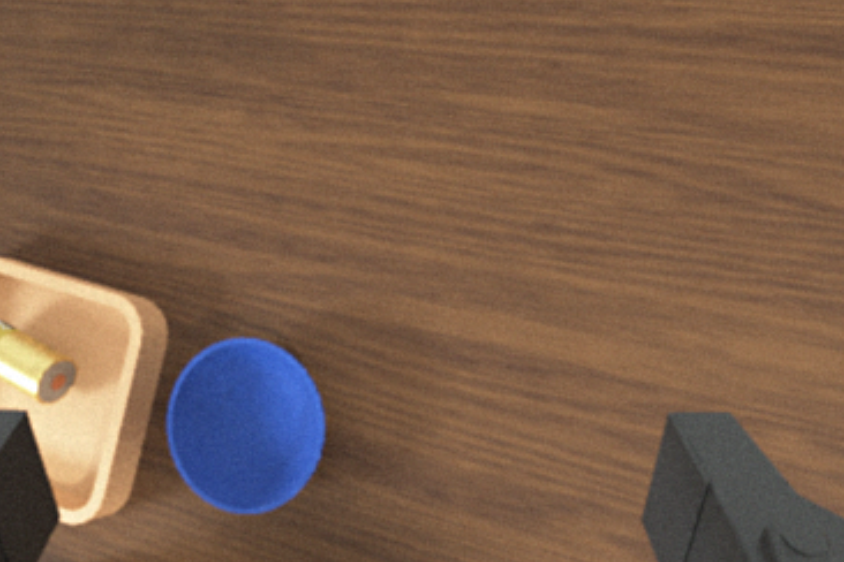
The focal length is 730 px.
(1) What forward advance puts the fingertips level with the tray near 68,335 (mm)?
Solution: 326
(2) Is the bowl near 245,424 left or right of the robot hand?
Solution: left
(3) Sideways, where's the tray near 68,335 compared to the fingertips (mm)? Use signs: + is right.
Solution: -206
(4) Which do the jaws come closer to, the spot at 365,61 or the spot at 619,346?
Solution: spot at 619,346
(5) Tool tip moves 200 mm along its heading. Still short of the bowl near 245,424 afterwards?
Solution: yes
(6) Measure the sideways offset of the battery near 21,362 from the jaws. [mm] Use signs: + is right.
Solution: -222
